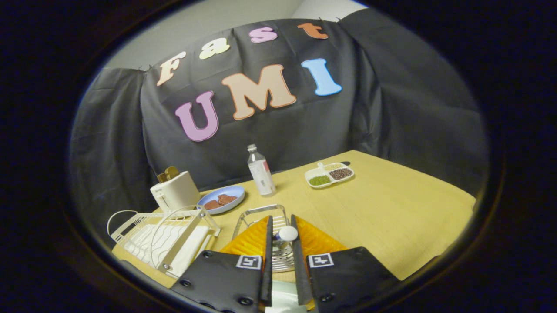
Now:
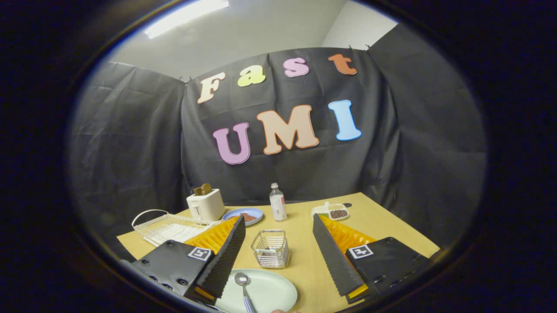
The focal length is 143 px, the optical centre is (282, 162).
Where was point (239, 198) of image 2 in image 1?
[216, 179]
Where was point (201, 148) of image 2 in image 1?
[164, 131]
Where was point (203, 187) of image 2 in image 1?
[167, 171]
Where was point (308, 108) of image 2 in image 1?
[279, 67]
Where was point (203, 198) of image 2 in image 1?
[168, 183]
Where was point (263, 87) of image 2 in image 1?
[227, 55]
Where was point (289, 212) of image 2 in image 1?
[277, 183]
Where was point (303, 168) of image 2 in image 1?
[282, 131]
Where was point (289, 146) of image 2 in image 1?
[262, 107]
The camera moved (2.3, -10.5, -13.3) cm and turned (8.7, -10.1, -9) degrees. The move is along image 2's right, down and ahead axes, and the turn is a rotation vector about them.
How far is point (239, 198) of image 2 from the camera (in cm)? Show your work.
In image 1: (216, 179)
Lens distortion: too large to triangulate
Depth ≈ 97.3 cm
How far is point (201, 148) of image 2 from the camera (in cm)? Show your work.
In image 1: (164, 131)
Lens distortion: too large to triangulate
Depth ≈ 95.9 cm
